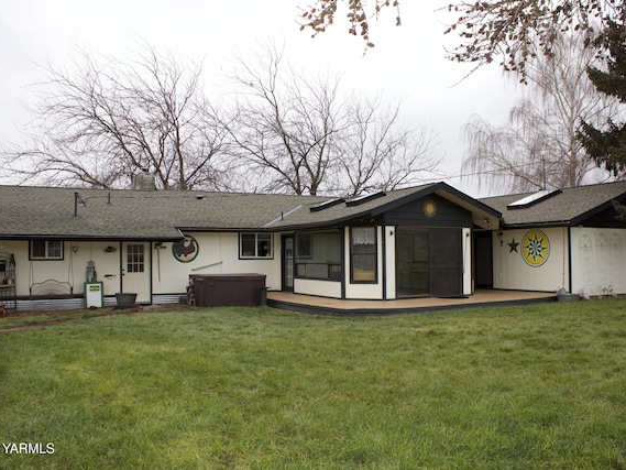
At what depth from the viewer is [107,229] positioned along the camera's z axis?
46.6 ft

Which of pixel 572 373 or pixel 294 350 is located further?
pixel 294 350

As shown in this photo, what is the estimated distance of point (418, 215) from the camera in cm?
1327

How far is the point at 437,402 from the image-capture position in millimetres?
4760

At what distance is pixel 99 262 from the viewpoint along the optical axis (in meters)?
14.4

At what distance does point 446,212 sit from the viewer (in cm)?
1367

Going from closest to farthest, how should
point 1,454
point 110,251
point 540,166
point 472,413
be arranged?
1. point 1,454
2. point 472,413
3. point 110,251
4. point 540,166

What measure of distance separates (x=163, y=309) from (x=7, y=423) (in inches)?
373

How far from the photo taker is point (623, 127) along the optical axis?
49.0 feet

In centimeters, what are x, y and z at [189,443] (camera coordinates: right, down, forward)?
(-89, 150, 385)

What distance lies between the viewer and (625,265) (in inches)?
588

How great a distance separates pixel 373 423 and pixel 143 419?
1.85 metres

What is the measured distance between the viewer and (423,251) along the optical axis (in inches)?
534

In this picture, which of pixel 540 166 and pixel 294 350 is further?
pixel 540 166

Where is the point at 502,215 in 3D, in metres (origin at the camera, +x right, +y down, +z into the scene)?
(5.22, -0.55, 14.78)

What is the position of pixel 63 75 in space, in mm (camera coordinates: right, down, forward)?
(-11181, -7141, 23880)

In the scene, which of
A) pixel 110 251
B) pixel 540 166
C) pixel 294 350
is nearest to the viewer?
pixel 294 350

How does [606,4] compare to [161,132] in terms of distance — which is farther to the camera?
[161,132]

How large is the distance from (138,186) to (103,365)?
1364 centimetres

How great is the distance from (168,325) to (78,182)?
17.7 meters

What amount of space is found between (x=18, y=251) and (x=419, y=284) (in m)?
10.3

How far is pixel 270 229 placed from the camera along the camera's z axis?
1567 centimetres

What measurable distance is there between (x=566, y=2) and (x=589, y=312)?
301 inches
